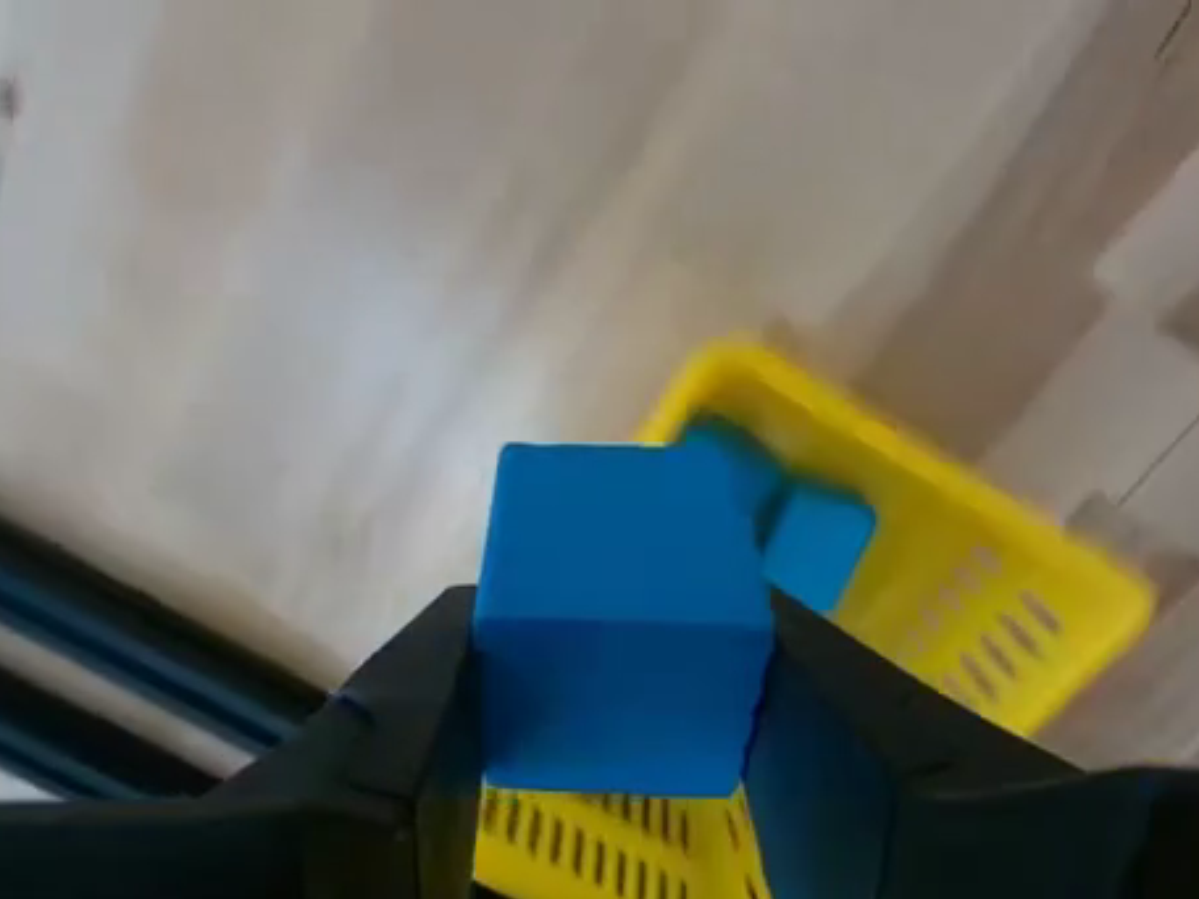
Q: Verify: width of the blue block at [619, 626] > 0.047 metres?
[1] No
[2] Yes
A: 1
Q: Tell me the distance from the camera to the blue block at [619, 626].
[1] 0.17 metres
[2] 0.09 metres
A: 2
Q: Need depth of the yellow bin from the camera.
[1] 0.21 metres
[2] 0.32 metres
[3] 0.14 metres
A: 1
